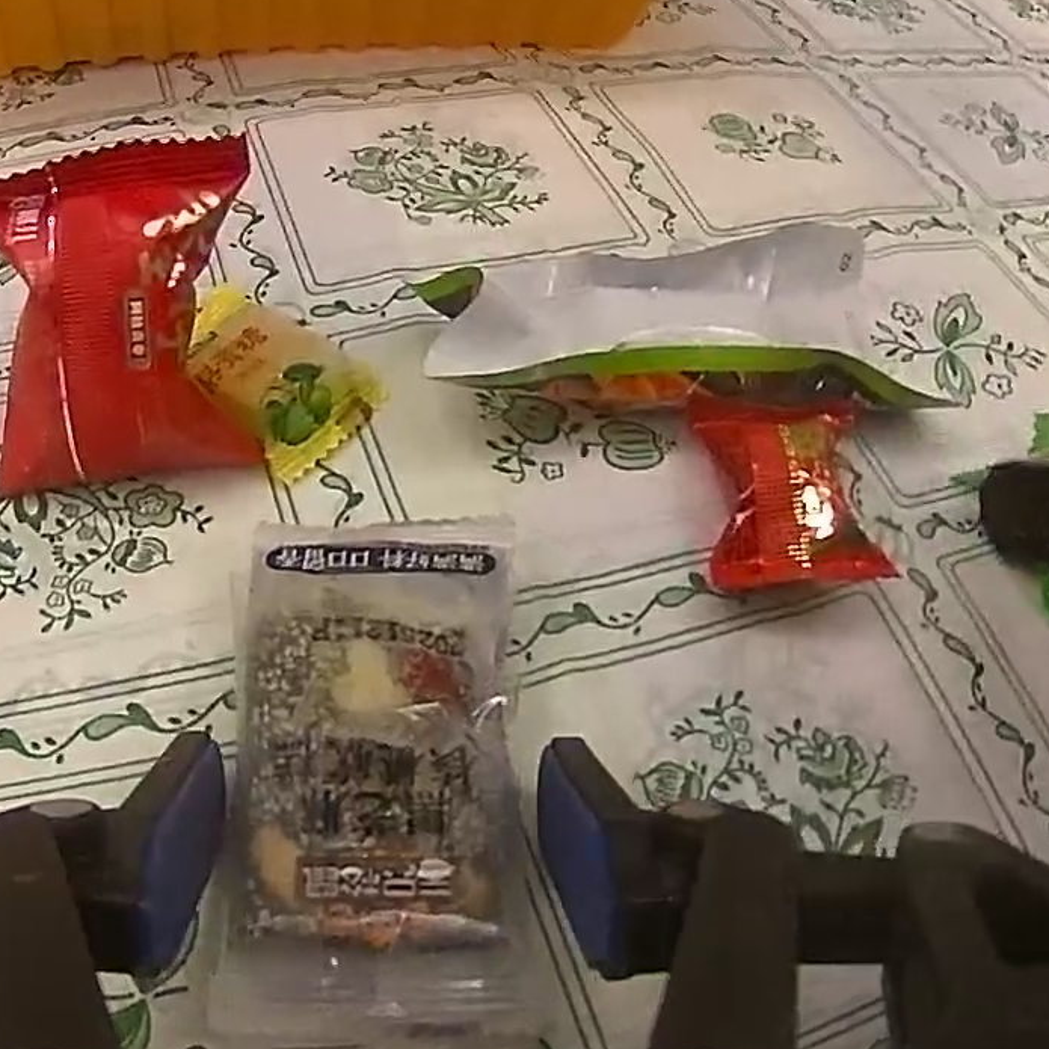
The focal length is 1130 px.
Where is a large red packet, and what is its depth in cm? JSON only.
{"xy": [104, 335], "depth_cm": 17.7}
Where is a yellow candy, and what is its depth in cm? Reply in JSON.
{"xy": [287, 399], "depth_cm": 20.7}
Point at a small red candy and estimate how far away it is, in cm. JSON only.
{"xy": [796, 498], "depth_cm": 19.0}
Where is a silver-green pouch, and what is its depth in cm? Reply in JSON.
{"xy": [658, 325], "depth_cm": 20.7}
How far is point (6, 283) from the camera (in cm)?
24.1
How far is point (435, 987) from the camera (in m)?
0.133
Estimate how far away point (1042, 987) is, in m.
0.063
